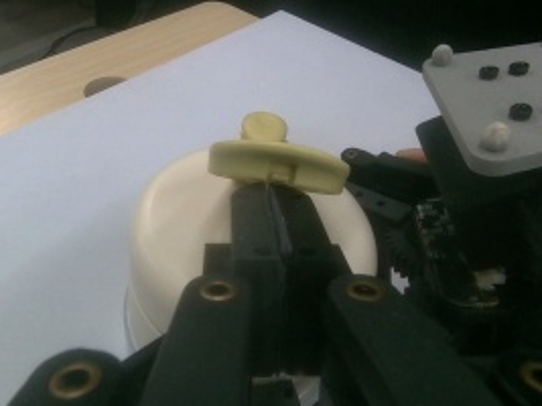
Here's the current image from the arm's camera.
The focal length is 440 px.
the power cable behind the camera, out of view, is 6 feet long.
How far does the camera sit from point <65, 315>, in metres? Answer in a sentence.
=> Point <65, 315> sits 0.221m from the camera.
What distance is the yellow crank handle at <279, 161> from the camera at, in metres? Answer in a sentence.
=> Relative to the camera, the yellow crank handle at <279, 161> sits at a depth of 0.102m.
Point <183, 224> vs point <534, 236>: is the first one farther from the camera? Return a boolean.
=> true
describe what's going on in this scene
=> a black gripper reaches toward a yellow plastic piece with a knob, just above a round off-white object. these are on a white sheet-like surface, with some light wood showing behind it. on the right there's more dark hardware and a grey plate with small white balls and black fasteners on it.
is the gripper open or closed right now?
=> the black jaws look closed, with their tips together.
How far into the scene is point <112, 301>, counting from the camera, in metres? Answer in a sentence.
=> The distance from the camera to point <112, 301> is 0.232m.
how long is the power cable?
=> the power cable is 6 feet long.
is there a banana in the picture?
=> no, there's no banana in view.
